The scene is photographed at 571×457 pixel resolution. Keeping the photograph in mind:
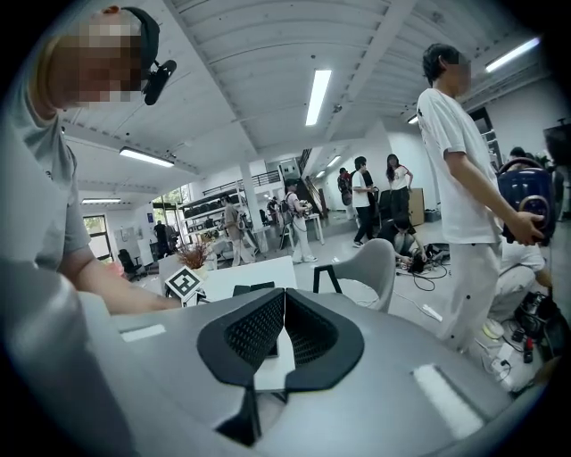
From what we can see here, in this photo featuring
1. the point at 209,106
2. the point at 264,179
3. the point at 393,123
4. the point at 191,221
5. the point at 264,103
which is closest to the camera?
the point at 209,106

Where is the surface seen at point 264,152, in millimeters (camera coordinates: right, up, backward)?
(-585, 2009, -3535)

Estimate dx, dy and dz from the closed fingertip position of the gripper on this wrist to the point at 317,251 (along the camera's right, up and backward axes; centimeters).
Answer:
(73.1, -58.1, -288.0)

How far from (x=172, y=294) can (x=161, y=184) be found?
17.716 ft

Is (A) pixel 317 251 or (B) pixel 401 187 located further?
(A) pixel 317 251

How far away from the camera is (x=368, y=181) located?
251.5 centimetres

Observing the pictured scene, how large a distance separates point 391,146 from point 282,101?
267.5 cm

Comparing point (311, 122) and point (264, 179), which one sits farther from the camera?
point (264, 179)

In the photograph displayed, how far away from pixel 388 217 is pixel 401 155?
1628 millimetres

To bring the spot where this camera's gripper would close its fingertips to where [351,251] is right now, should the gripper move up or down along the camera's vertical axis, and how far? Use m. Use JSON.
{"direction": "down", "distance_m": 0.496}

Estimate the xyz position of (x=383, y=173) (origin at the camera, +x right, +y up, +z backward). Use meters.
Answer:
(2.566, 1.305, -2.975)

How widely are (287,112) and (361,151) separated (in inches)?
104.75

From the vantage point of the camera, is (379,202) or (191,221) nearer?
(379,202)

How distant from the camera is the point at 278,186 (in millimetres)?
4695

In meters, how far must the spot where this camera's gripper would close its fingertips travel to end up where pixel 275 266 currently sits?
0.70

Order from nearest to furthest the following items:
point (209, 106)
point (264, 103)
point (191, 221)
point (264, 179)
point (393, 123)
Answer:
point (209, 106), point (264, 103), point (393, 123), point (191, 221), point (264, 179)

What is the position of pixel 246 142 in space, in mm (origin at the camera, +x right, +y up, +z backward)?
(-874, 1836, -2737)

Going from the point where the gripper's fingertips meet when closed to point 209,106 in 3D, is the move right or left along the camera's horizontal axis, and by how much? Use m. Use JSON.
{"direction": "left", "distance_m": 1.171}

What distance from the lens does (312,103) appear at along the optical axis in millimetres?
1541

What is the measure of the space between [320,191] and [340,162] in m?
1.35

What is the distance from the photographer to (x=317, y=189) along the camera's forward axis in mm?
5221

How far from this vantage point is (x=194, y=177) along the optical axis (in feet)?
12.15

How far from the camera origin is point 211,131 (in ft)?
6.64

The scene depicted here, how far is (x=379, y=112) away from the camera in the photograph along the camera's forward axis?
7.559 ft

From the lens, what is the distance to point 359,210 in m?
2.60

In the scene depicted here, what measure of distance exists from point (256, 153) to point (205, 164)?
1613mm

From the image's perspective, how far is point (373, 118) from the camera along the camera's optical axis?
255.0 centimetres
